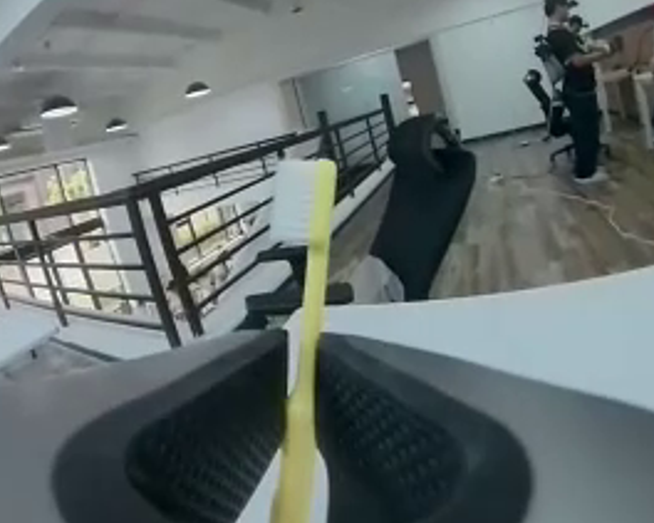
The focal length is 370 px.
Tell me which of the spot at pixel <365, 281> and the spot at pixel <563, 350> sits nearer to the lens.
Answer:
spot at pixel <563, 350>
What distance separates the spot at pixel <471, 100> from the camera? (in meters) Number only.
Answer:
4.63
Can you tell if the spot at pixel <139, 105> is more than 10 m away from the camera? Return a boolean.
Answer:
false
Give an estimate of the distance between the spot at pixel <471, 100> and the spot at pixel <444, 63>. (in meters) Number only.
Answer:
0.64
